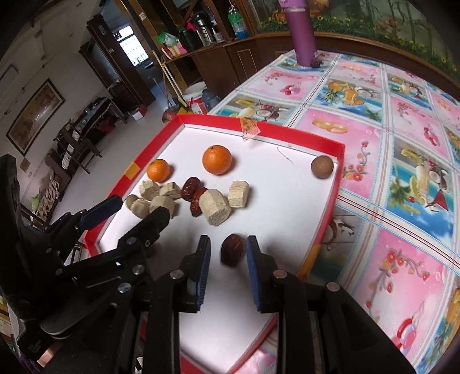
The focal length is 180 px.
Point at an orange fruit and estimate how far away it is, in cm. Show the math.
Pixel: (216, 160)
Endpoints: (210, 173), (223, 146)
Span in pixels = √((223 − 210)² + (173 − 146)²) = 30 px
Real span ≈ 3.2 cm
Distance from the camera = focal length × real span / span in pixels = 180 × 3.2 / 30 = 19.2 cm
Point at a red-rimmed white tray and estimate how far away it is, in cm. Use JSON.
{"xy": [288, 212], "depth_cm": 16.0}
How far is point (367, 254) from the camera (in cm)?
11.5
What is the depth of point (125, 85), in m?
2.594
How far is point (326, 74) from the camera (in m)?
0.285
